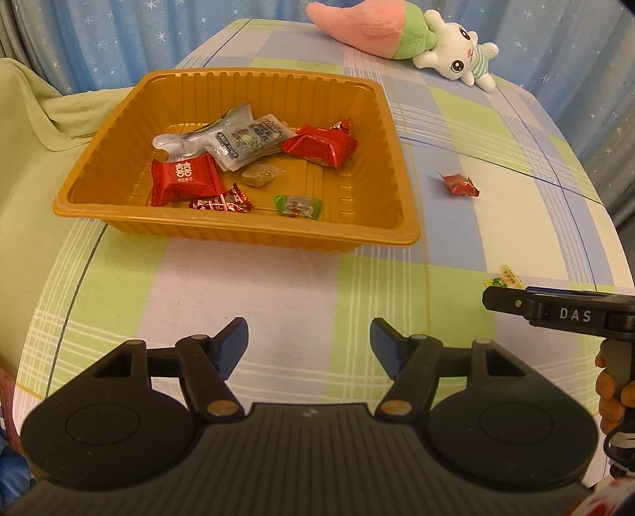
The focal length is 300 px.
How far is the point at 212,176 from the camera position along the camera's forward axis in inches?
10.20

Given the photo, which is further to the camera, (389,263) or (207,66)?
(207,66)

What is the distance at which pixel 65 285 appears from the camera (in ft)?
0.657

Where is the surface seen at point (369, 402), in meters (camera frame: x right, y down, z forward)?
(0.042, 0.108, 0.190)

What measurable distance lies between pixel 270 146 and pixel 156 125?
14.5cm

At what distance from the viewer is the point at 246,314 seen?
0.214 m

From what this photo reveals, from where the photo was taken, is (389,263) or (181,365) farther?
(389,263)

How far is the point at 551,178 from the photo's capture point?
35.8 cm

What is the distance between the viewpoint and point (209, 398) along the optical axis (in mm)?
63

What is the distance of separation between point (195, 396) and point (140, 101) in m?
0.315

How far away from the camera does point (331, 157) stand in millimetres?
269

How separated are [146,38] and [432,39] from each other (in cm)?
77.7

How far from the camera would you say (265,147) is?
0.272 metres

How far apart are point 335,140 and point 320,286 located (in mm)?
141

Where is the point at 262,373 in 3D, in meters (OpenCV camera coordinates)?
(-0.033, 0.085, 0.193)

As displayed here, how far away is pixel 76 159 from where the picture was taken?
2.326ft

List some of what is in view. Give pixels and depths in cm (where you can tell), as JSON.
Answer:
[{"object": "orange plastic tray", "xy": [246, 234]}, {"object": "small green candy", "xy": [298, 205], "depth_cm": 24.6}, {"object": "silver pouch", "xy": [222, 137], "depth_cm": 25.8}, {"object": "larger red foil packet", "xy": [320, 144], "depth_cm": 27.3}, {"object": "green cloth", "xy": [28, 131]}]

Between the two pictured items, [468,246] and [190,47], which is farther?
[190,47]
